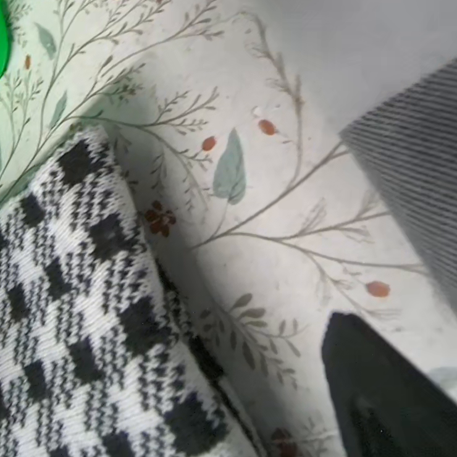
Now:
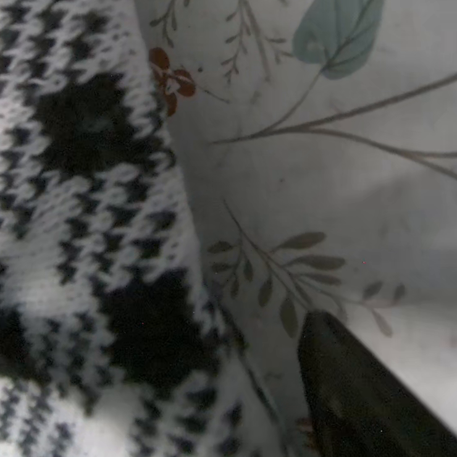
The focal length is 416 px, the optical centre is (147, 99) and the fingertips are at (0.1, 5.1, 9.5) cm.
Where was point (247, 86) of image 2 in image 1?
[199, 214]
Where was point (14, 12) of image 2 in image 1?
[79, 193]
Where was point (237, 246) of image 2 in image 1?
[212, 311]
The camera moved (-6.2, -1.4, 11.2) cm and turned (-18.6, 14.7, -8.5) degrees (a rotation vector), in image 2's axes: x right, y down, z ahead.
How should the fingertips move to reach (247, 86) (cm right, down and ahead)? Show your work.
Same point in image 1: (199, 214)
Lens distortion: small
With the camera's turn undone = (199, 214) rotated by (18.6, -14.7, 8.5) degrees = (84, 74)
Disparity in x = 84 - 247 = -163 px
Pixels from centre = 84 - 147 = -63 px
Depth = (focal length * move right - pixels from centre * move ahead) / disparity = (416 * (-6.2) - (-63) * 11.2) / (-163) = (-2579.2 - (-705.6)) / (-163) = -1873.6 / (-163) = 11.5 cm
Right of the camera = (x - centre x) * depth / focal length = (247 - 147) * 11.5 / 416 = 2.8 cm
Down from the camera = (y - centre y) * depth / focal length = (86 - 99) * 11.5 / 416 = -0.4 cm
Offset = (right, down, depth) - fingertips = (2.8, -0.4, 11.5) - (0.1, 5.1, 9.5) = (2.7, -5.5, 2.0) cm
Between the fingers? no
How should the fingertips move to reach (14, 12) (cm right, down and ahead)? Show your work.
Same point in image 1: (79, 193)
Lens distortion: small
With the camera's turn undone = (79, 193) rotated by (18.6, -14.7, 8.5) degrees = (-40, 38)
Disparity in x = -40 - 14 = -54 px
Pixels from centre = -40 - 147 = -187 px
Depth = (focal length * move right - pixels from centre * move ahead) / disparity = (416 * (-6.2) - (-187) * 11.2) / (-54) = (-2579.2 - (-2094.4)) / (-54) = -484.8 / (-54) = 9.0 cm
Right of the camera = (x - centre x) * depth / focal length = (14 - 147) * 9.0 / 416 = -2.9 cm
Down from the camera = (y - centre y) * depth / focal length = (12 - 99) * 9.0 / 416 = -1.9 cm
Offset = (right, down, depth) - fingertips = (-2.9, -1.9, 9.0) - (0.1, 5.1, 9.5) = (-3.0, -7.0, -0.5) cm
Between the fingers? no
